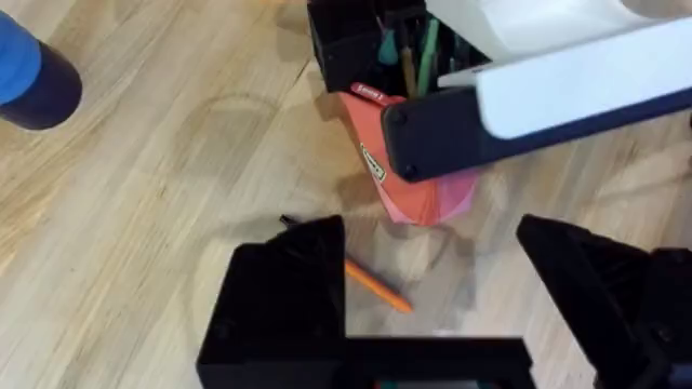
Camera distance of the tabletop @ (162, 216)? Measure in m.
Answer: Roughly 0.362 m.
For this image, determine the depth of the point at (611, 150). Measure in m.
Answer: About 0.402 m.
distance camera the orange pen @ (377, 283)
Measure in m.
Answer: About 0.357 m from the camera.
